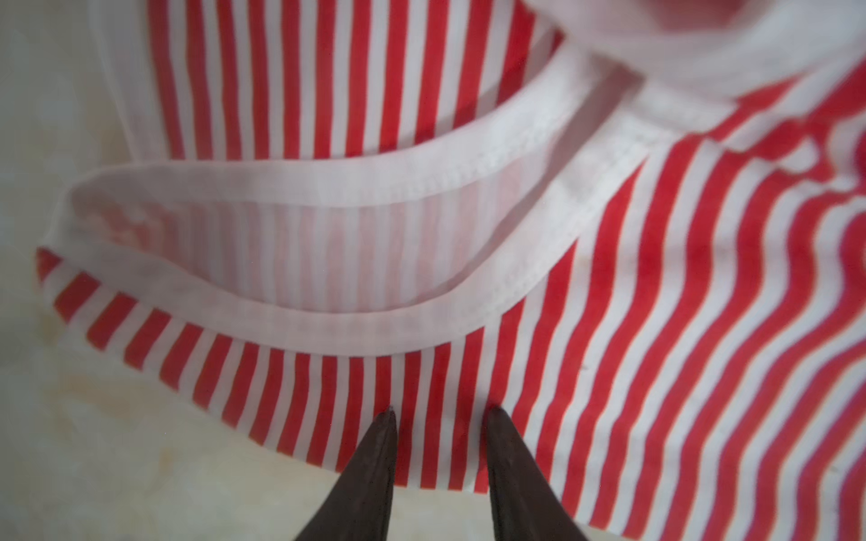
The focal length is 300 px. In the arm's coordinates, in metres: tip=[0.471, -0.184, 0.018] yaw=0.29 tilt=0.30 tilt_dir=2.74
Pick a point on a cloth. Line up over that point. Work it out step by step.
Cloth: at (455, 218)
Where the gripper would land: (436, 424)
Gap right in the image ≈ 0.004 m
Gap up in the image ≈ 0.063 m
Image right, in the arm's axes = (cos(yaw), sin(yaw)) = (cos(0.29), sin(0.29)) = (0.958, 0.286)
Image up, in the arm's axes = (-sin(yaw), cos(yaw)) = (-0.286, 0.958)
Move = gap right × image right + gap up × image up = 0.004 × (0.958, 0.286) + 0.063 × (-0.286, 0.958) = (-0.014, 0.061) m
New position = tip + move = (0.471, -0.184) + (-0.014, 0.061) = (0.457, -0.123) m
Distance to move = √((-0.014)² + 0.061²) = 0.063 m
Lined up before moving (within 0.02 m)? 0.063 ≥ 0.02, so no
